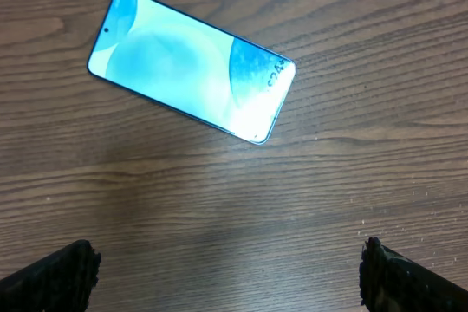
For a straight-on approach to the phone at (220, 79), shift the end effector 9 millimeters left and 28 millimeters up.
The along-axis distance from the fingertips to the phone works out to 162 millimeters.
